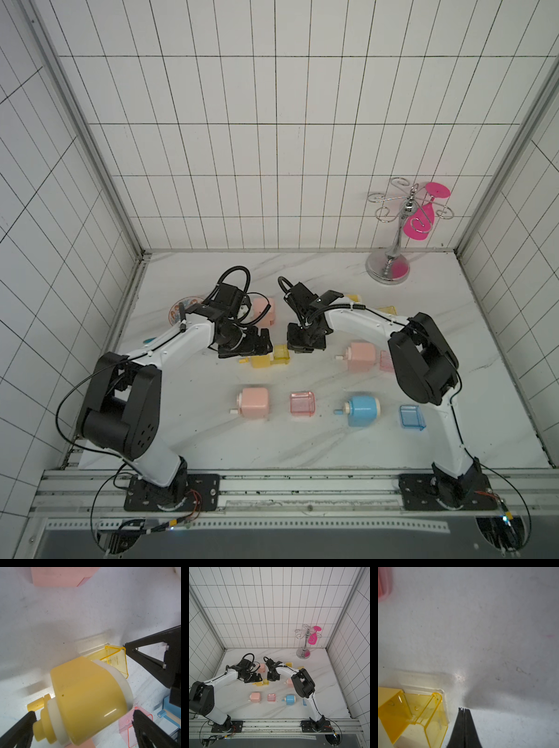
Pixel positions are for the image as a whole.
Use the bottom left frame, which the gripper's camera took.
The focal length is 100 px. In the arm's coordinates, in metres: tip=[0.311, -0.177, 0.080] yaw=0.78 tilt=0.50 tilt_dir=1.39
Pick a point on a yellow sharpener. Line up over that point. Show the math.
Yellow sharpener: pixel (87, 700)
Where the gripper would land: (78, 714)
Error right in the image ~ 0.000 m
Error up in the image ~ 0.023 m
Image right, in the arm's axes = (cos(yaw), sin(yaw)) = (cos(0.78), sin(0.78)) = (0.711, 0.703)
Image up, in the arm's axes = (-sin(yaw), cos(yaw)) = (-0.703, 0.711)
Move = error right * image right + error up * image up = 0.000 * (0.711, 0.703) + 0.023 * (-0.703, 0.711) = (-0.016, 0.016) m
Target = tip + move = (0.311, -0.177) + (-0.016, 0.016) = (0.295, -0.161) m
Distance to move = sqrt((-0.016)**2 + 0.016**2) = 0.023 m
Lined up to begin with (within 0.02 m)? 0.023 >= 0.02, so no
